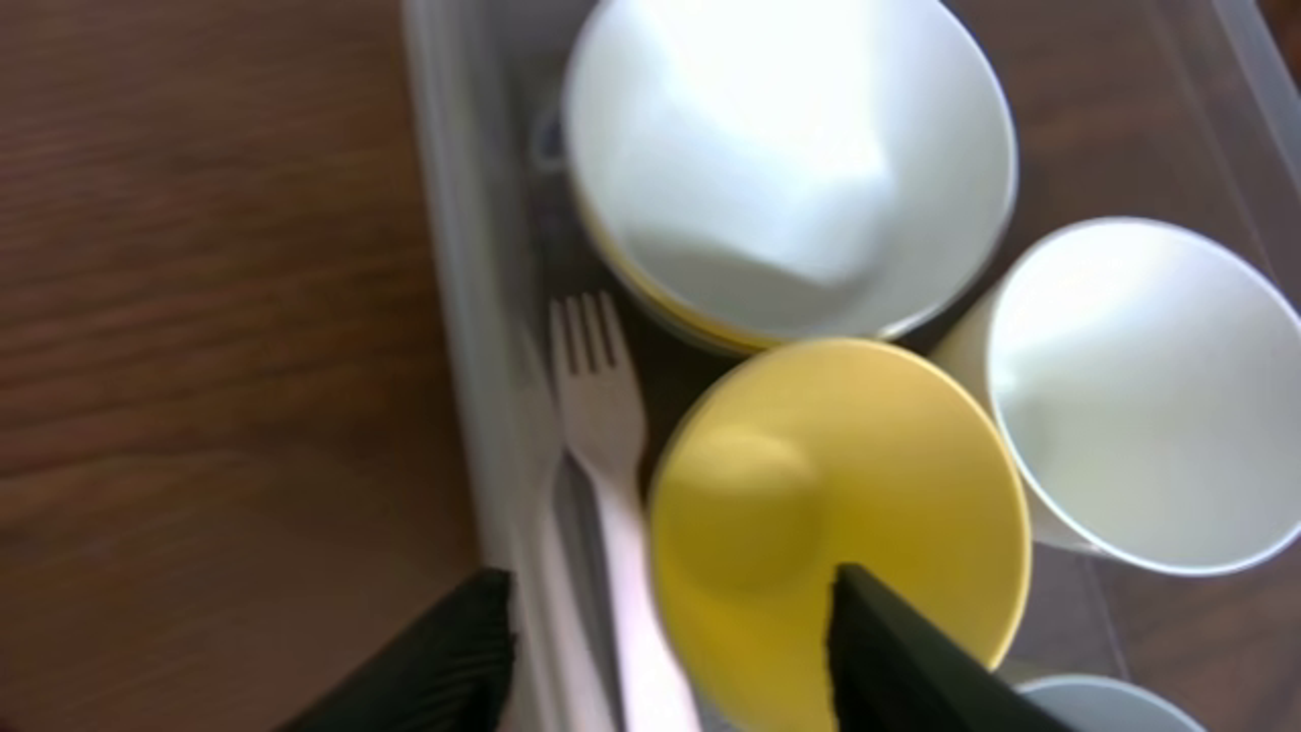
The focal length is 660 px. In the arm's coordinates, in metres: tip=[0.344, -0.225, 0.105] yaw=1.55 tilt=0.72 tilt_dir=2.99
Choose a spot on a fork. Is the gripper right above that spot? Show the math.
Fork: at (602, 415)
Going straight down, the gripper lands at: (609, 568)
Gap right in the picture ≈ -0.004 m
Gap up in the picture ≈ 0.048 m
Picture right, in the arm's axes = (cos(yaw), sin(yaw)) = (cos(1.55), sin(1.55)) = (0.021, 1.000)
Picture up, in the arm's axes = (-sin(yaw), cos(yaw)) = (-1.000, 0.021)
Move = gap right × picture right + gap up × picture up = -0.004 × (0.021, 1.000) + 0.048 × (-1.000, 0.021) = (-0.048, -0.003) m
New position = tip + move = (0.344, -0.225) + (-0.048, -0.003) = (0.296, -0.228) m
Distance to move = √((-0.048)² + (-0.003)²) = 0.048 m
Lined up (within 0.02 m)? 0.048 ≥ 0.02, so no
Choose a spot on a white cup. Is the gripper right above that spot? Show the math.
White cup: at (1123, 354)
Going straight down, the gripper lands at: (609, 568)
Gap right in the picture ≈ 0.134 m
Gap up in the picture ≈ 0.058 m
Picture right, in the arm's axes = (cos(yaw), sin(yaw)) = (cos(1.55), sin(1.55)) = (0.021, 1.000)
Picture up, in the arm's axes = (-sin(yaw), cos(yaw)) = (-1.000, 0.021)
Move = gap right × picture right + gap up × picture up = 0.134 × (0.021, 1.000) + 0.058 × (-1.000, 0.021) = (-0.055, 0.135) m
New position = tip + move = (0.344, -0.225) + (-0.055, 0.135) = (0.289, -0.090) m
Distance to move = √((-0.055)² + 0.135²) = 0.146 m
Lined up (within 0.02 m)? 0.146 ≥ 0.02, so no
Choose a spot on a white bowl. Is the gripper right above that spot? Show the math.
White bowl: at (793, 141)
Going straight down, the gripper lands at: (609, 568)
Gap right in the picture ≈ 0.056 m
Gap up in the picture ≈ 0.137 m
Picture right, in the arm's axes = (cos(yaw), sin(yaw)) = (cos(1.55), sin(1.55)) = (0.021, 1.000)
Picture up, in the arm's axes = (-sin(yaw), cos(yaw)) = (-1.000, 0.021)
Move = gap right × picture right + gap up × picture up = 0.056 × (0.021, 1.000) + 0.137 × (-1.000, 0.021) = (-0.136, 0.059) m
New position = tip + move = (0.344, -0.225) + (-0.136, 0.059) = (0.208, -0.166) m
Distance to move = √((-0.136)² + 0.059²) = 0.148 m
Lined up (within 0.02 m)? 0.148 ≥ 0.02, so no
